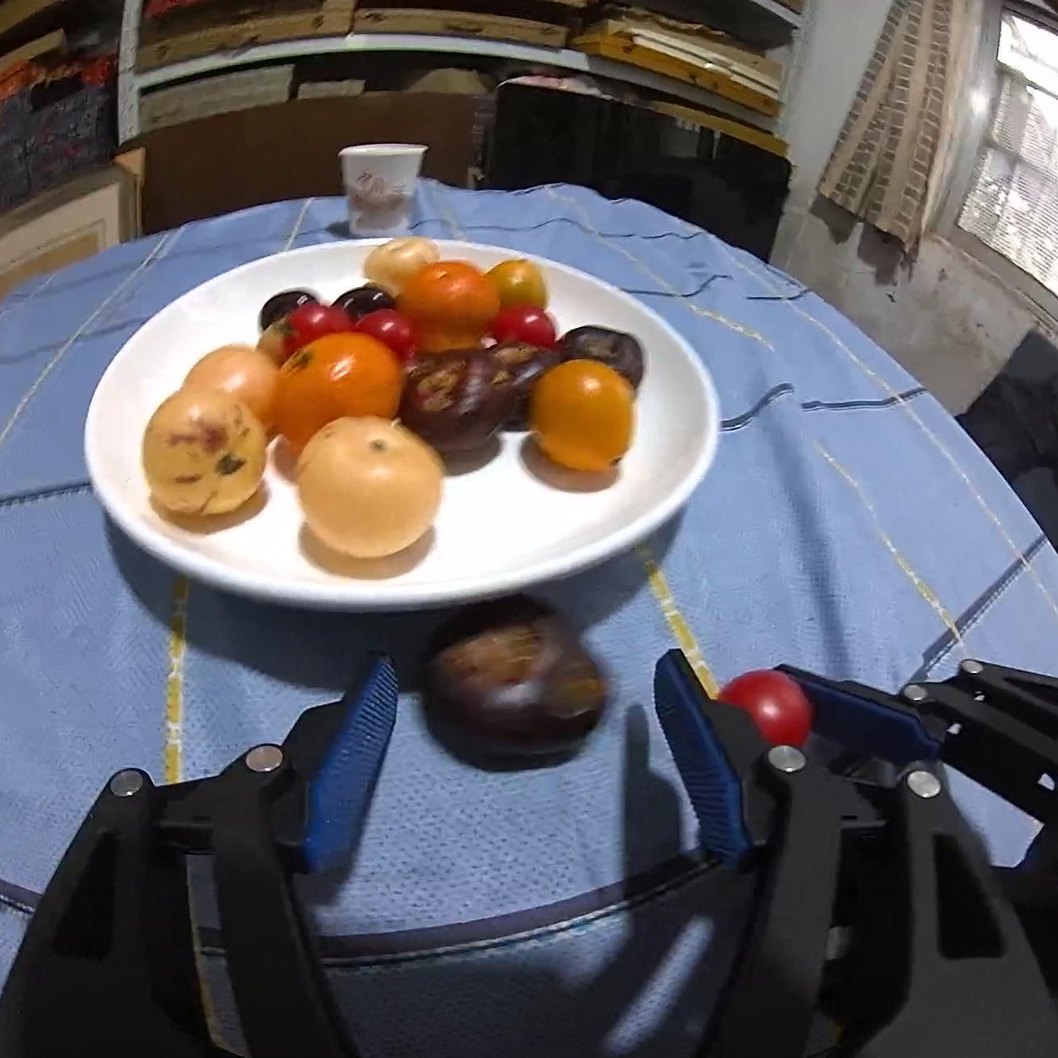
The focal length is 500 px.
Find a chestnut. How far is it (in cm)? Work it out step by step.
Position in the image: (511, 684)
Opposite edges: (422, 677), (605, 677)
Size in pixels = 605 - 422 = 183 px
True size ≈ 4.4 cm
Distance from the camera = focal length × true size / size in pixels = 500 × 4.4 / 183 = 12.0 cm
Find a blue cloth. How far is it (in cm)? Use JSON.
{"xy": [850, 538], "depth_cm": 19.2}
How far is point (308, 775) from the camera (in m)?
0.071
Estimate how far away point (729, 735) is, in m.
0.084
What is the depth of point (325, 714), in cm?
8.8
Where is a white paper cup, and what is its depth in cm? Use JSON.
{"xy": [379, 174], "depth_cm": 31.7}
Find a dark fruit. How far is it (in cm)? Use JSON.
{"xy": [452, 402], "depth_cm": 16.0}
